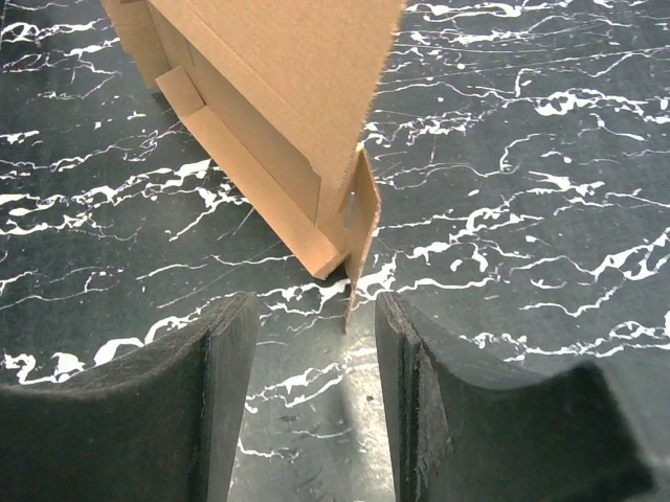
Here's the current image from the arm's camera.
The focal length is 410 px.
Input: I need to know: is pixel (231, 44) over 8 cm from the camera? (yes/no)
Output: yes
Input: Which one's nearer, pixel (296, 75) or pixel (473, 119)?
Output: pixel (296, 75)
Input: Out of pixel (273, 245) and pixel (274, 89), which is closer in?
Output: pixel (274, 89)
Input: Pixel (410, 290) is how far from the camera? Answer in centimetres.
Output: roughly 31.6 cm
Input: Range to pixel (173, 244)? Answer in centimetres.
Output: roughly 32.8 cm
